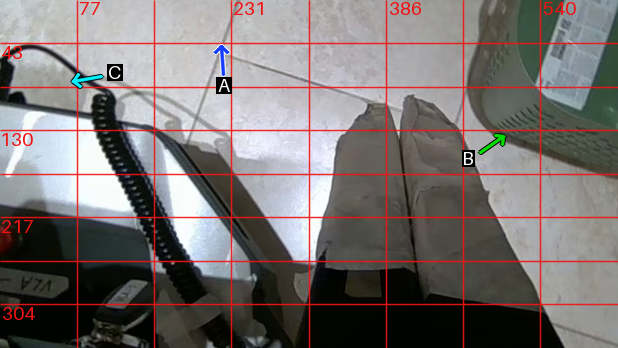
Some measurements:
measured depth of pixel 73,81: 80cm
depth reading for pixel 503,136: 75cm
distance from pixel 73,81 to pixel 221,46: 21cm
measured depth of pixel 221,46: 79cm
